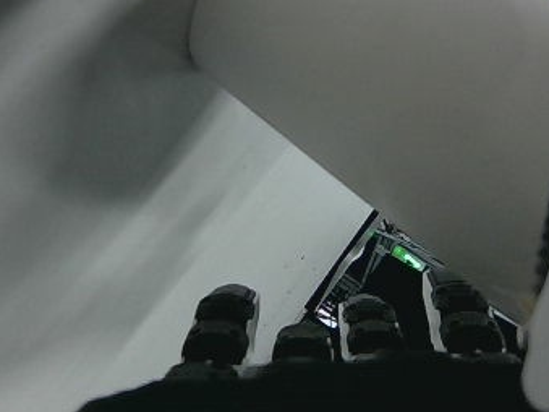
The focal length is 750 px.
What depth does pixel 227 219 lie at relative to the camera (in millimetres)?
312

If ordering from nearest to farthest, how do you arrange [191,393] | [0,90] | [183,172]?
[191,393] < [0,90] < [183,172]

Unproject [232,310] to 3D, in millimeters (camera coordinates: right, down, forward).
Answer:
(-10, 25, 182)

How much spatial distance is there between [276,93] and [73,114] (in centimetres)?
4.5

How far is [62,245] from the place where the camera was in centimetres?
19.7

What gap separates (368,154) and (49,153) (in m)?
0.069

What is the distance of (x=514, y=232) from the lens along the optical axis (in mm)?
138

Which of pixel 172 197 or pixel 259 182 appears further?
pixel 259 182

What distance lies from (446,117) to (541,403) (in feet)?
0.239

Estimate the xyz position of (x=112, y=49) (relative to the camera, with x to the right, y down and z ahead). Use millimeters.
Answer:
(-35, -34, 162)

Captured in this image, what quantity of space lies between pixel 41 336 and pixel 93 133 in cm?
7.2

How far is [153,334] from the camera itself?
31.5 centimetres

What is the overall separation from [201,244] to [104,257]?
3.10 inches

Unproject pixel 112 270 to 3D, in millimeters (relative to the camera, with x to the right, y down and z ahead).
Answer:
(-50, 20, 237)

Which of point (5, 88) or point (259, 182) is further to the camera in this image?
point (259, 182)

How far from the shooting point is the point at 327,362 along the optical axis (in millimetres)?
104

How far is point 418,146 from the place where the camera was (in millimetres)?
148

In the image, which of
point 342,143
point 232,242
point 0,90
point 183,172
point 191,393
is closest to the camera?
point 191,393

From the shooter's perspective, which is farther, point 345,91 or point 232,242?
point 232,242

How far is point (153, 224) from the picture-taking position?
242 mm

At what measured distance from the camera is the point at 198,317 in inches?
7.17

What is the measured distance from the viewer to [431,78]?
144 millimetres

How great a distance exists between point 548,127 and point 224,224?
0.646 ft
